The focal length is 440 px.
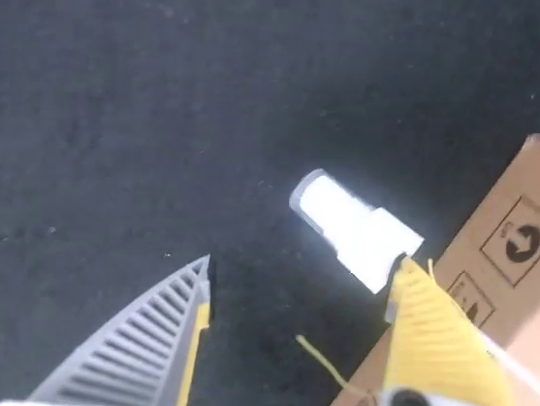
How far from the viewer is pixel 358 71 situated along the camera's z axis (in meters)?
0.135

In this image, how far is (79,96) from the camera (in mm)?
132

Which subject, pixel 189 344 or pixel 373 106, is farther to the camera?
pixel 373 106

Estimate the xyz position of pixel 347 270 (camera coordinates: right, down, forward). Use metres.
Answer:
(0.029, 0.025, 0.166)

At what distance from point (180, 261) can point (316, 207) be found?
53mm

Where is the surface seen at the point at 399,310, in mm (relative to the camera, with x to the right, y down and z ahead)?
(31, 26, 107)

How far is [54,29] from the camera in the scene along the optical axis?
0.125 metres

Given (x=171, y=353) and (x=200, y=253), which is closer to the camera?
(x=171, y=353)

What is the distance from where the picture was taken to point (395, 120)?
14.3cm

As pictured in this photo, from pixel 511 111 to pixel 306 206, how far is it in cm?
7.2

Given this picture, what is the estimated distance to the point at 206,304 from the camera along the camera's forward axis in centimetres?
11.7

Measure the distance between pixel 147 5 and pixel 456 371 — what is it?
0.119 m

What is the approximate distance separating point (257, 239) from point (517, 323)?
0.083 metres

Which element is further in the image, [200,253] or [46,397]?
[200,253]

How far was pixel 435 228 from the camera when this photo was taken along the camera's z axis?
0.160 meters

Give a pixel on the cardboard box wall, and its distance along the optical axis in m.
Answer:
(530, 234), 0.134 m

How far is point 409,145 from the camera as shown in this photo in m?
0.146

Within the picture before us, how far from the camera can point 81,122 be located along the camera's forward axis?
13.5 centimetres
